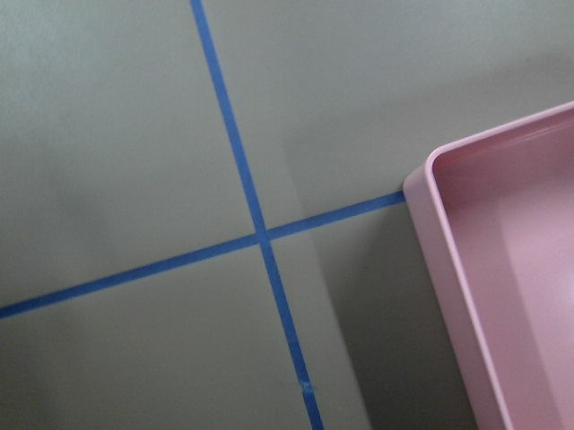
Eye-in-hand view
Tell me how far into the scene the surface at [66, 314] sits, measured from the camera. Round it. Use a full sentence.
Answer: From the viewpoint of this photo, the surface at [66, 314] is 37 centimeters away.
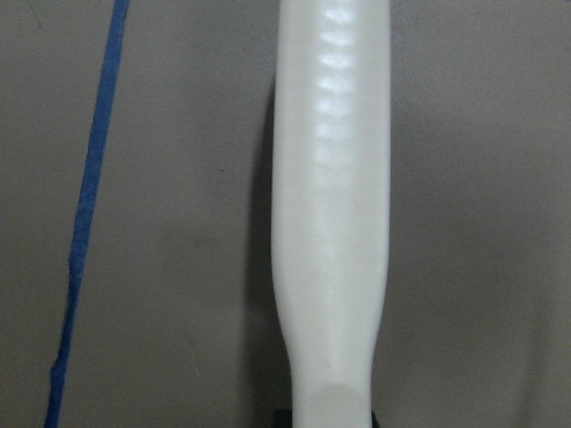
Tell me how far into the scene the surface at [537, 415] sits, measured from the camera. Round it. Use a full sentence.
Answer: From the viewpoint of this photo, the surface at [537, 415] is 23 centimeters away.
